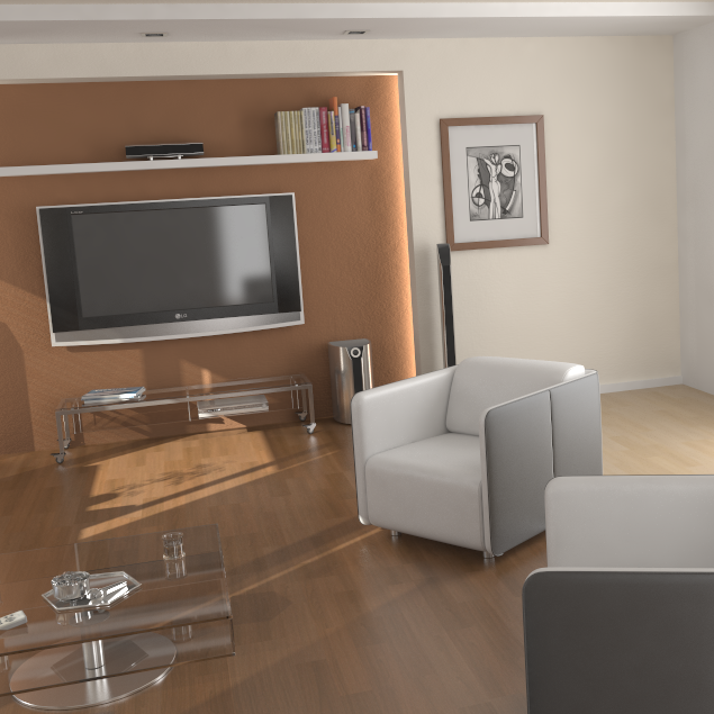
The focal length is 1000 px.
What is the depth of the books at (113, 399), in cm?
628.0
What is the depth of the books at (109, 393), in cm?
627.7
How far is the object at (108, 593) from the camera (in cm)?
322.5
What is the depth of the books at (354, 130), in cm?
665.9
